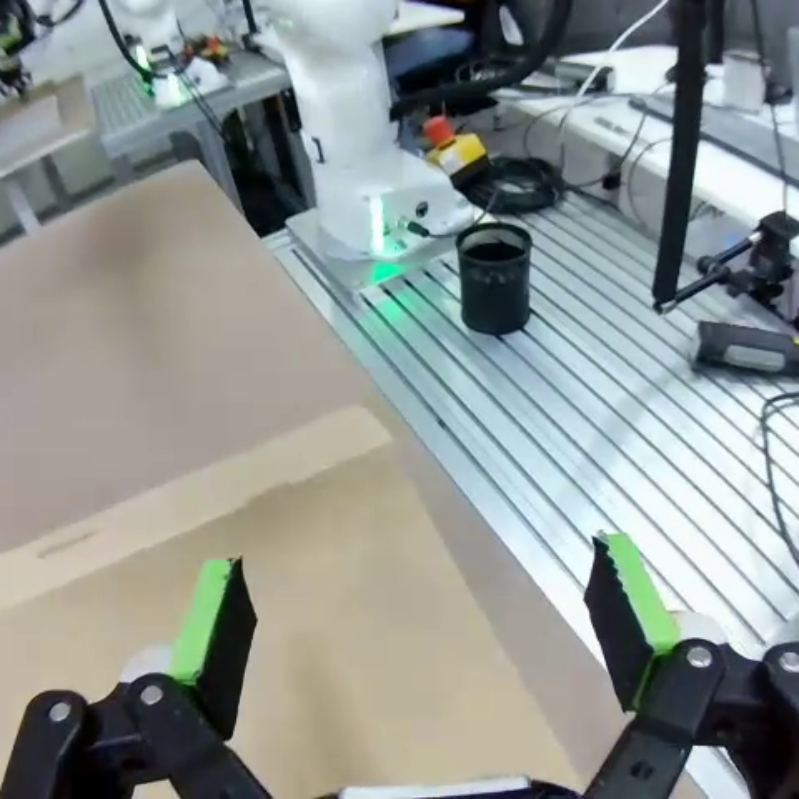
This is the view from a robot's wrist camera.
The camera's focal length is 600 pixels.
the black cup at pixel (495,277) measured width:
7.3 cm
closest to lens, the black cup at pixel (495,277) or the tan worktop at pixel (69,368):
The tan worktop
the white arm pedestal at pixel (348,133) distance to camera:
66.2 cm
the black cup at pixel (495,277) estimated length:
12.6 cm
